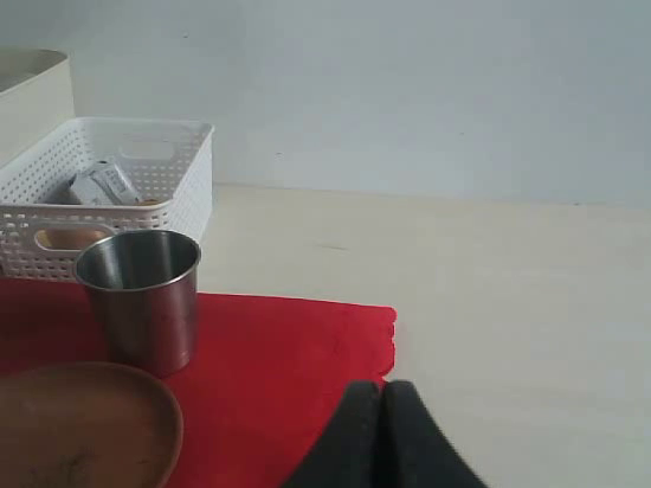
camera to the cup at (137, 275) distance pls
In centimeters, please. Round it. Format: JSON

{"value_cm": 42}

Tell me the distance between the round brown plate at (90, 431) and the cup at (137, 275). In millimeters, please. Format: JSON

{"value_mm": 115}

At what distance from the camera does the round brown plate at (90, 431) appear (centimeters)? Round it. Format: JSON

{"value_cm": 35}

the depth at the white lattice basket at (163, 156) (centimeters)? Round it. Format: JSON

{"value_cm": 63}

